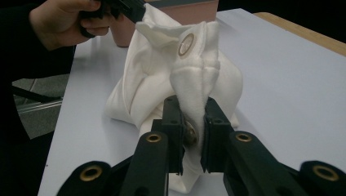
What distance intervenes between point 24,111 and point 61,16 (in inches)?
50.72

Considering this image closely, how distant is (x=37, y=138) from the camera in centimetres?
33.5

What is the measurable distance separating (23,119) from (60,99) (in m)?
0.238

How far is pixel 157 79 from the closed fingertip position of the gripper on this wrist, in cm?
5.7

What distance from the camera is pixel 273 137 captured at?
206mm

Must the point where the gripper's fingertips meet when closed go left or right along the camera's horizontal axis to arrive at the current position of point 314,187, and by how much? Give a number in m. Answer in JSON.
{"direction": "right", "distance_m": 0.031}

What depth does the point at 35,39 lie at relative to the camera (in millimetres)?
286

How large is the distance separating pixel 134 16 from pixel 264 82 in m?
0.218

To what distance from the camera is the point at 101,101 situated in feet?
0.883

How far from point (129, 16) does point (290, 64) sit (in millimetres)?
288

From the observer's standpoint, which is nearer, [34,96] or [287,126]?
[287,126]

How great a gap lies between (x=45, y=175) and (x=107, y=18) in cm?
22.3

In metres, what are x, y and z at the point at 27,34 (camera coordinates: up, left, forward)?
(0.100, 0.230, 0.279)

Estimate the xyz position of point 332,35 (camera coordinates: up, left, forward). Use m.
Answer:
(0.429, -1.098, 1.213)

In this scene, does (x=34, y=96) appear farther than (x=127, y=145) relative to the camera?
Yes

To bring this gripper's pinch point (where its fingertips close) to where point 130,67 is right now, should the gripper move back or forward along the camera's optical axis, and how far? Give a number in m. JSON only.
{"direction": "forward", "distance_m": 0.058}

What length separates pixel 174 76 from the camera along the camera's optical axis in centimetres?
9.5

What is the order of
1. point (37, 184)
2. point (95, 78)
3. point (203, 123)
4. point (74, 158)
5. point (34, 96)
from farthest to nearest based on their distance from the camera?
point (34, 96)
point (95, 78)
point (37, 184)
point (74, 158)
point (203, 123)

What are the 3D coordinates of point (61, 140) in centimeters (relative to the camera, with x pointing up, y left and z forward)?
(-5.2, 13.8, 21.9)

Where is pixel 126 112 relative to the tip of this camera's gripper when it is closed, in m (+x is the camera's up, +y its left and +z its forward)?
(-0.008, 0.056, 0.072)

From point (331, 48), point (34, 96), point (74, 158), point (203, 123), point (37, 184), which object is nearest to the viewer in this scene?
point (203, 123)

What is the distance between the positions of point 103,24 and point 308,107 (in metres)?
0.323

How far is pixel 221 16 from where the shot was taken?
0.528 metres

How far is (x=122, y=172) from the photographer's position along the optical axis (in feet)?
0.206

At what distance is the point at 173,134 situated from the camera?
0.076m

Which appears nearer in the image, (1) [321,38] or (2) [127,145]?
(2) [127,145]

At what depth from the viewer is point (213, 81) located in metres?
0.095
